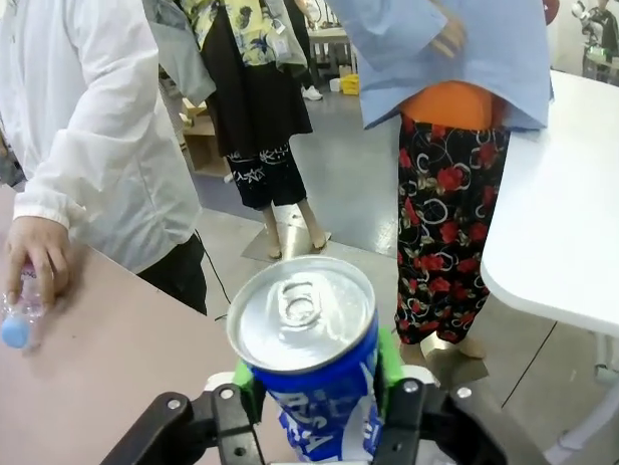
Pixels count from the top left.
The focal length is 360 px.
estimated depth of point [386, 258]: 1636 mm.
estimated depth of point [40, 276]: 310 mm.
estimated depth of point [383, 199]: 2050 mm.
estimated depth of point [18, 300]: 305 mm.
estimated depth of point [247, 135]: 1375 mm.
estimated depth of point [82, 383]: 246 mm.
